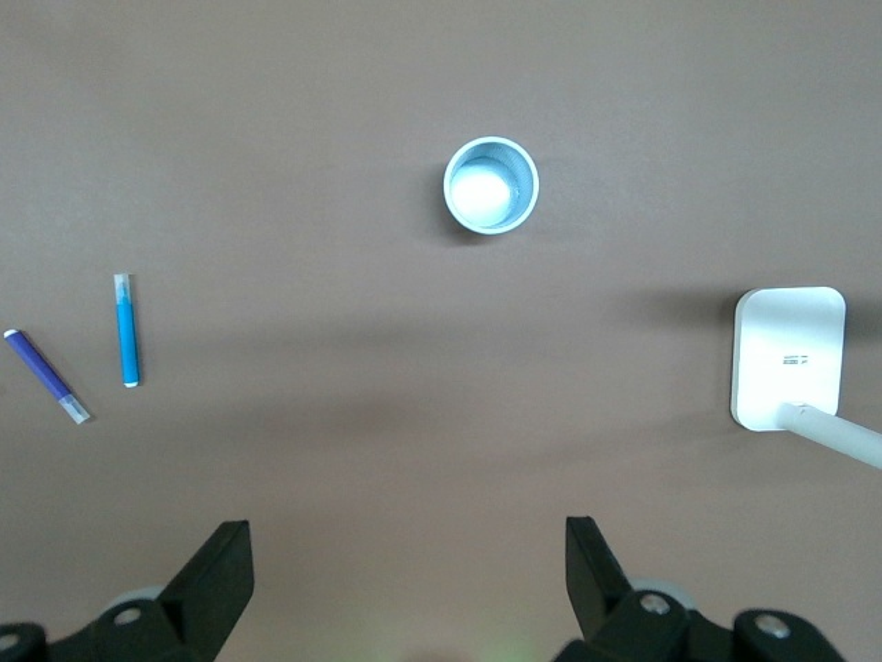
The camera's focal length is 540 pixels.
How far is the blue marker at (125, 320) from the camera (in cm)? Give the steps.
Actual size ≈ 13.1 cm
Endpoints: (121, 273), (131, 386)
Size in pixels = √((131 - 121)² + (386 - 273)²) = 113 px
Distance = focal length · actual size / size in pixels = 540 · 13.1 / 113 = 62.6 cm
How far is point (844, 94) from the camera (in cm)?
58.0
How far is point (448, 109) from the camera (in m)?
0.582
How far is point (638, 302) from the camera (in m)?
0.616
